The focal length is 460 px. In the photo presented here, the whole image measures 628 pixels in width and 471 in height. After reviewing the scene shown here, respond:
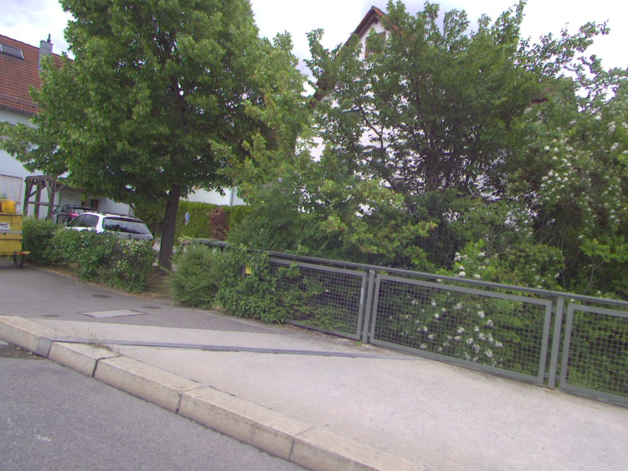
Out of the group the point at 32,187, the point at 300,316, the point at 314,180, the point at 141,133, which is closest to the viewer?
the point at 300,316

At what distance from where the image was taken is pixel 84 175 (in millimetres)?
9490

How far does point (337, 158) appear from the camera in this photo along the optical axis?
7464mm

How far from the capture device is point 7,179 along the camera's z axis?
27.4 m

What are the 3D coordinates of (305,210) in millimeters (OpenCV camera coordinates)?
(-139, -433, 8356)

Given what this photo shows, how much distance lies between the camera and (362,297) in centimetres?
666

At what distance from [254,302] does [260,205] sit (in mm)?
1506

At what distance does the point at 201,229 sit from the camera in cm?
2397

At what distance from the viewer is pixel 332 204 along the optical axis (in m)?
8.38

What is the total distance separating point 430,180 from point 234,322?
459 cm

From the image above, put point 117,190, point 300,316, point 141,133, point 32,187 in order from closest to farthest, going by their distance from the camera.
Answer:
1. point 300,316
2. point 141,133
3. point 117,190
4. point 32,187

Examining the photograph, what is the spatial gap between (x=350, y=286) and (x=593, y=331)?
14.7 ft

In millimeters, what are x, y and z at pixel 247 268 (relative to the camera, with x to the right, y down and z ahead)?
(-1096, 540, 7845)

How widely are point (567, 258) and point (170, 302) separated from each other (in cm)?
802

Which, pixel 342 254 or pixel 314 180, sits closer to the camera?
pixel 342 254

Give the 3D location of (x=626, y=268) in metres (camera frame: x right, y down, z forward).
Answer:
(5.95, 0.60, 8.23)

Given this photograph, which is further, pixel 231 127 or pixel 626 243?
pixel 231 127

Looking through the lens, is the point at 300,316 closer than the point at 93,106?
Yes

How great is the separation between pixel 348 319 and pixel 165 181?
204 inches

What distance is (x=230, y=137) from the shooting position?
10.4 metres

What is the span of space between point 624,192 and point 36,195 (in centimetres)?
2968

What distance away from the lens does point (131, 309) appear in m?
8.04

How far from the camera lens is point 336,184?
7.28 meters
